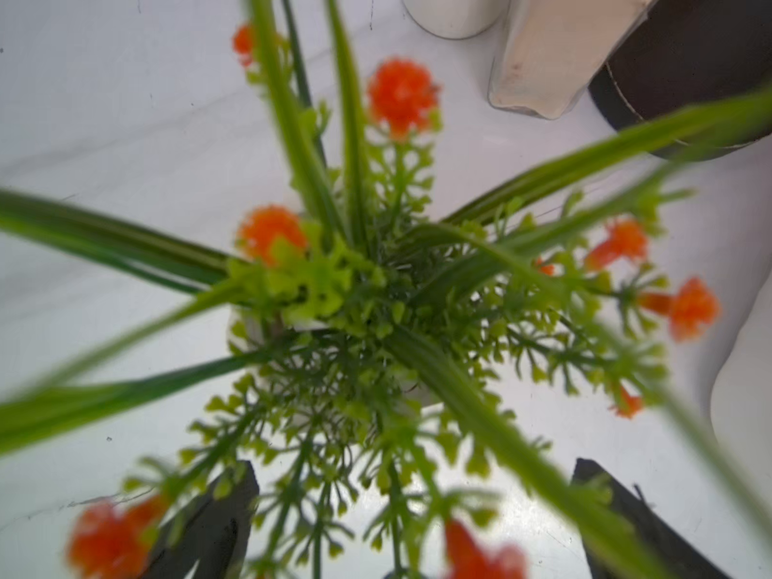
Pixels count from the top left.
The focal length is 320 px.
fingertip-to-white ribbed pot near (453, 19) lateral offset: Right by 1 in.
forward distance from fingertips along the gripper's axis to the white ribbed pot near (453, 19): 6 in.
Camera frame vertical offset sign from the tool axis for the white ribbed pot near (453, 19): Up.
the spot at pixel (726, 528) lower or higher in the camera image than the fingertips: Lower.
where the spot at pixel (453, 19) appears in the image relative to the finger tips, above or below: Above.
